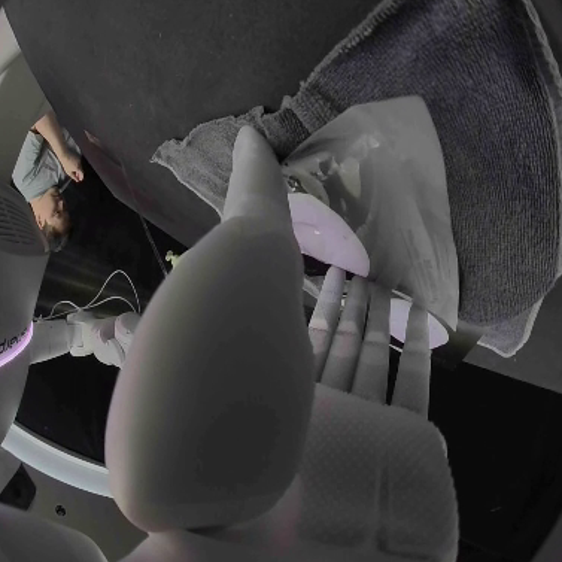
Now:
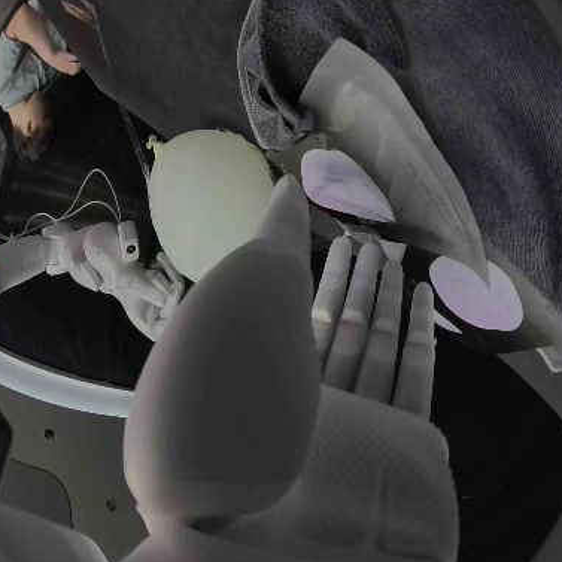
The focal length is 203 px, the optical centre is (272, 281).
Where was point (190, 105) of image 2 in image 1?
[194, 223]
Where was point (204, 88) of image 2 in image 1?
[204, 216]
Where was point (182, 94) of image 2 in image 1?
[188, 217]
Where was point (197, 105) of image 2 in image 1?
[200, 224]
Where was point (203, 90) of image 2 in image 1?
[203, 217]
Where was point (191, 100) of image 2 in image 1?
[195, 221]
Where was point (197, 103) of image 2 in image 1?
[200, 223]
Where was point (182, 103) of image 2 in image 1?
[188, 222]
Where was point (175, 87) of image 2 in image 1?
[182, 212]
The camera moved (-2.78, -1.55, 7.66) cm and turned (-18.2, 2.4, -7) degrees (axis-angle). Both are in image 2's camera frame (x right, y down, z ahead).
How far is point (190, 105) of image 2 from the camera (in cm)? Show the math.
Same point in image 1: (194, 223)
Lens distortion: too large to triangulate
Depth by eye ≈ 22.3 cm
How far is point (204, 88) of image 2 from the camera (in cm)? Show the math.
Same point in image 1: (204, 216)
Lens distortion: too large to triangulate
Depth by eye ≈ 16.6 cm
